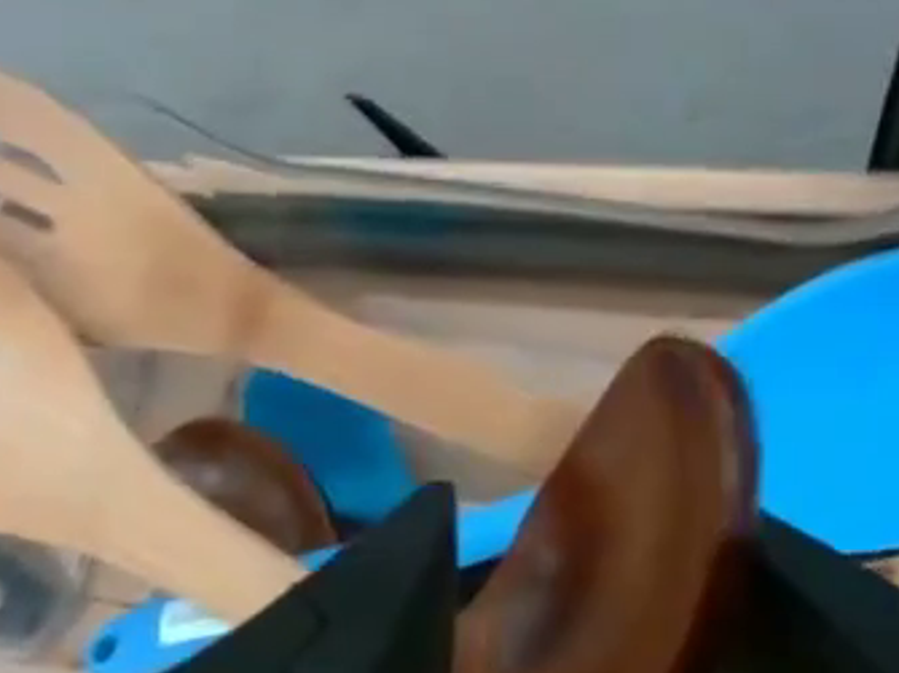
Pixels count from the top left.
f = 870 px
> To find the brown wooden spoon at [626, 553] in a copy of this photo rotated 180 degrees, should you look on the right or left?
Left.
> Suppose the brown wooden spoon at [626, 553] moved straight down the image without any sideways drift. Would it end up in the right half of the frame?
Yes.
